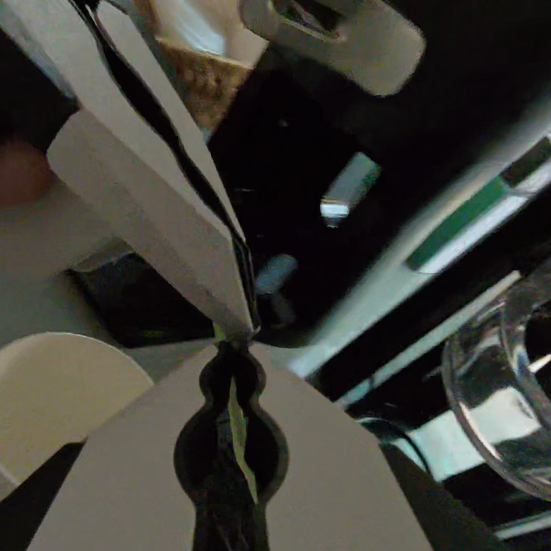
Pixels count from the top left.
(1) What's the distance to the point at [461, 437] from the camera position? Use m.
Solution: About 0.553 metres.
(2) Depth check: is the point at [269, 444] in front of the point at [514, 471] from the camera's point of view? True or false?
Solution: True
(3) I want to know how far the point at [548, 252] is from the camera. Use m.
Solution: It's roughly 0.278 metres from the lens.
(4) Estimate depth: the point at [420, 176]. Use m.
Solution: The camera is 0.384 metres from the point at [420, 176].
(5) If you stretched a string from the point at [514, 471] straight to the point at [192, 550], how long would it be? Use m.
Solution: Just about 0.150 metres.
